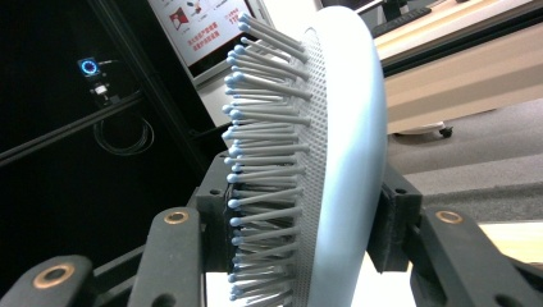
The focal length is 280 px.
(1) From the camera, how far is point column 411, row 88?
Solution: 46.8 in
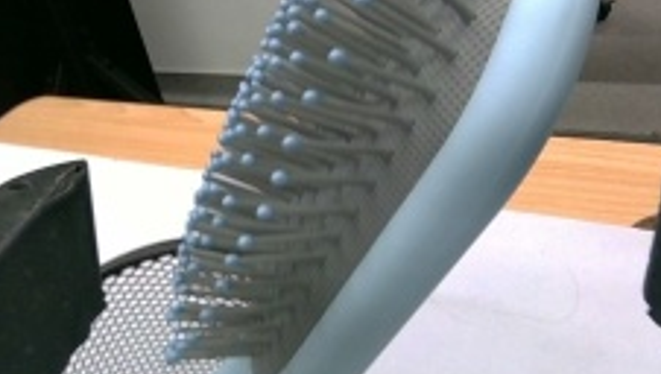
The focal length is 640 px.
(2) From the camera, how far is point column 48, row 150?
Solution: 18.6 in
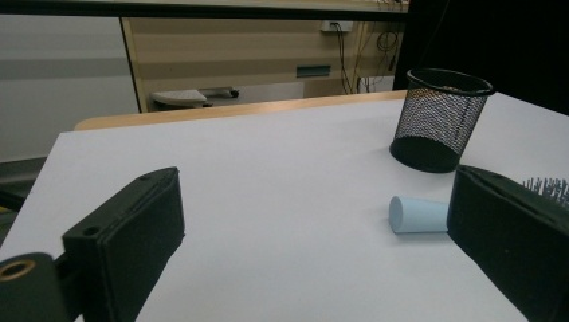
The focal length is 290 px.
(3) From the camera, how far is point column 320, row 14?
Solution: 45.5 in
